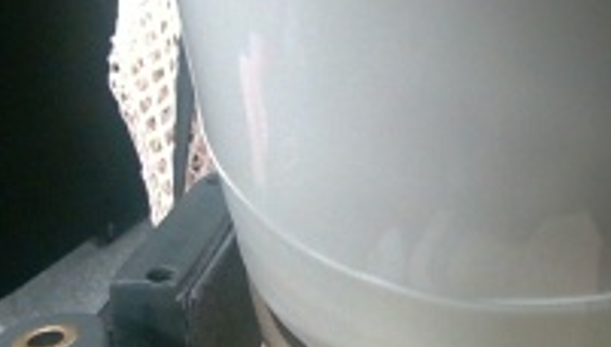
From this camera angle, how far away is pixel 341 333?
66mm

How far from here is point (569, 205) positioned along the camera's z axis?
0.049 metres

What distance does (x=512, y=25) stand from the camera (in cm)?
4.1

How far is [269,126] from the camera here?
5.4 cm

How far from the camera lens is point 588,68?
0.138 ft

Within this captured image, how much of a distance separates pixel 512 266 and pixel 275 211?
21mm

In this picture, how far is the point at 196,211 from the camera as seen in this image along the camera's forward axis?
0.086 metres

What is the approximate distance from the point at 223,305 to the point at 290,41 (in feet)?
0.135

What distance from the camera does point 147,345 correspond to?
74 millimetres

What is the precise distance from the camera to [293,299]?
0.067m

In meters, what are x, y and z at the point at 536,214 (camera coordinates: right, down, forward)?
(0.018, 0.003, 0.050)

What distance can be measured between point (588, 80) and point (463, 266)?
0.019 m

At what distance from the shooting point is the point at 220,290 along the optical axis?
0.256 feet

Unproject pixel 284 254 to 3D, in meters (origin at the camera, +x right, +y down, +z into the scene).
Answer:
(-0.002, 0.008, 0.063)

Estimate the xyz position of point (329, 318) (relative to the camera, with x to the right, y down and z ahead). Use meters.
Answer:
(0.003, 0.014, 0.065)

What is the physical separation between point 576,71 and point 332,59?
0.017m
